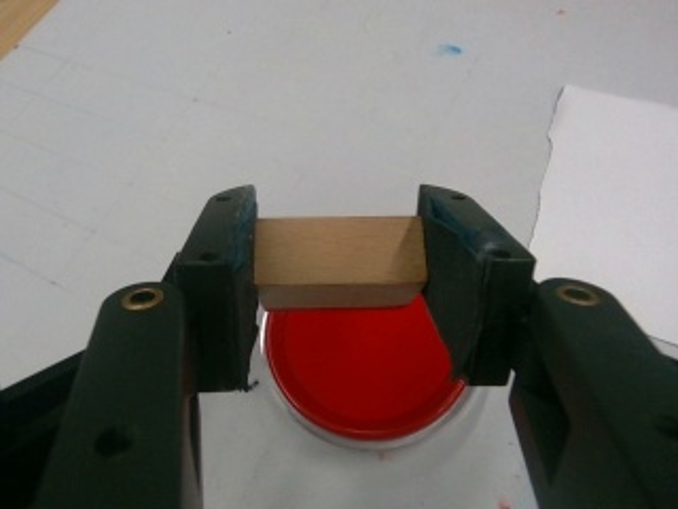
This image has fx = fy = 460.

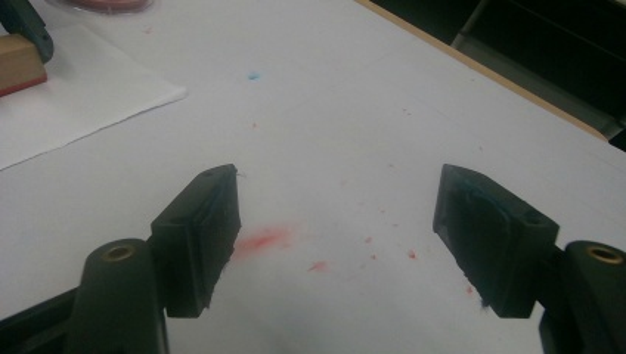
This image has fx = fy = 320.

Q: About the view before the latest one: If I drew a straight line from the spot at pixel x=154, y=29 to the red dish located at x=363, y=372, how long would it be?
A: about 0.252 m
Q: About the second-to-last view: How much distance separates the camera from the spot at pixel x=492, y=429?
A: about 0.160 m
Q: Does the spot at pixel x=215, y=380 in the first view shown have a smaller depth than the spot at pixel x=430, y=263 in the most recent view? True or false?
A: true
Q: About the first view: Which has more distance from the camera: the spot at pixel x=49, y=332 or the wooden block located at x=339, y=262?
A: the spot at pixel x=49, y=332
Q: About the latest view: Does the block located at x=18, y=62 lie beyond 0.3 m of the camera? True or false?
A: false
